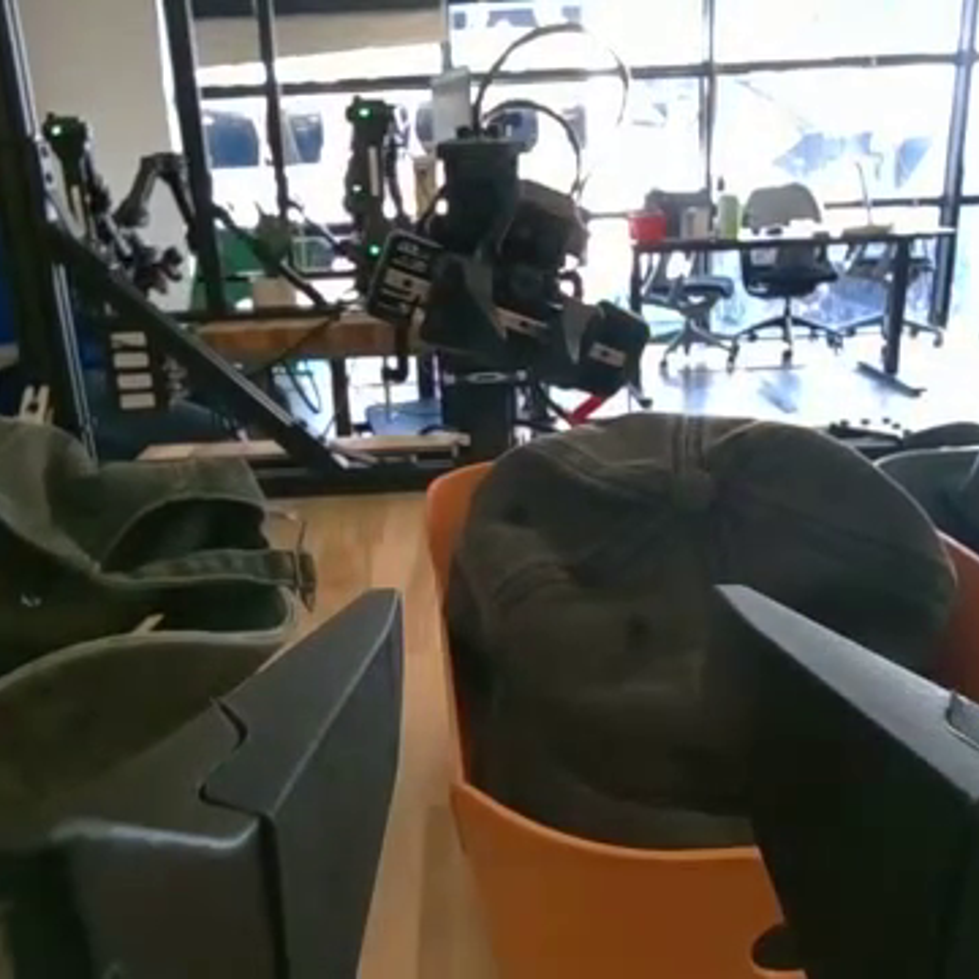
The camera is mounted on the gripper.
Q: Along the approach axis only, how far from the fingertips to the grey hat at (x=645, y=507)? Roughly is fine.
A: 20 centimeters.
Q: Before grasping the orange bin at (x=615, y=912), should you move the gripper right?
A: Yes.
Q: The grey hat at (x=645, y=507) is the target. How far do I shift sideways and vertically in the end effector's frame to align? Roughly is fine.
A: 5 centimeters right, 6 centimeters down.
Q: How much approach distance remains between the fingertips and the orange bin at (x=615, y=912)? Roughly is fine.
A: 4 centimeters.
